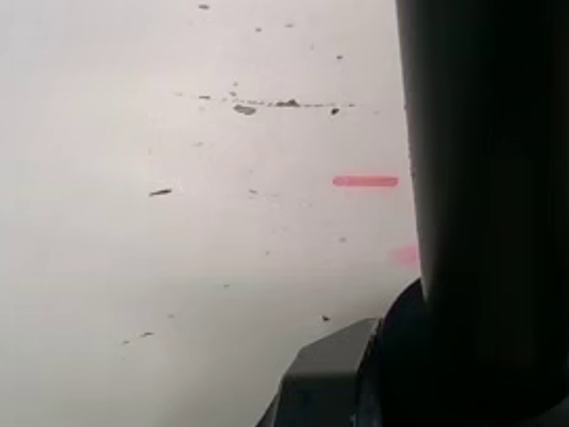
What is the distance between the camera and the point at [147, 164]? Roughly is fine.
0.15 meters
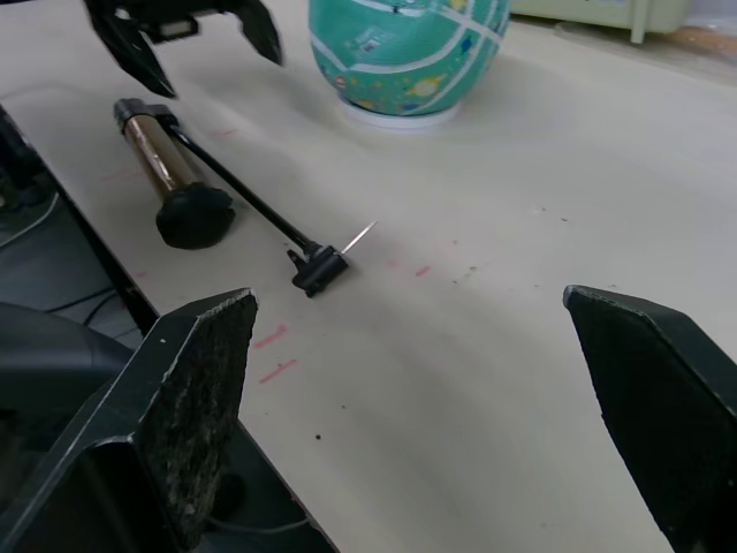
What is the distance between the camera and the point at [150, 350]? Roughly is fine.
0.07 meters
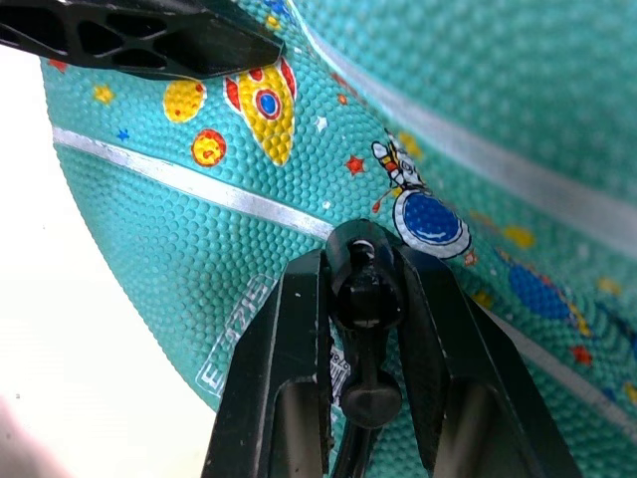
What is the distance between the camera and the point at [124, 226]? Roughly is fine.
0.11 meters
